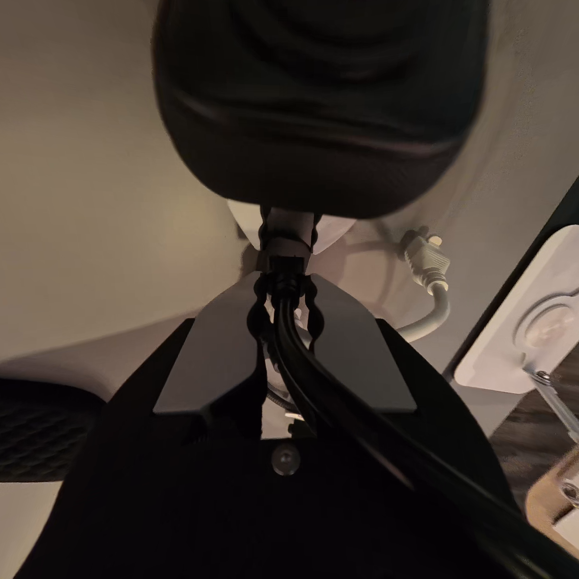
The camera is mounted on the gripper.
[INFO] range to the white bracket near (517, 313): 11.7 inches
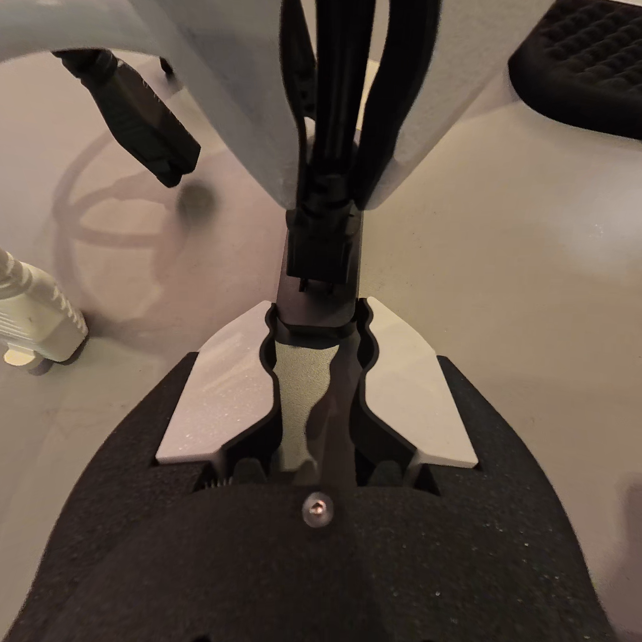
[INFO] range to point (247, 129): 1.9 inches
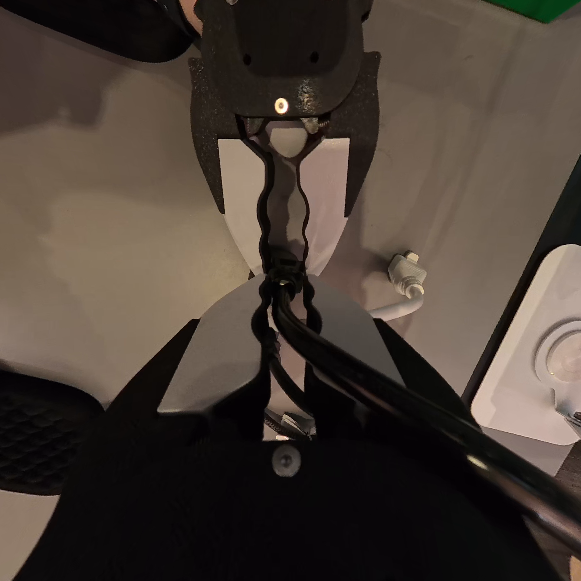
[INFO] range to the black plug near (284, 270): 5.5 inches
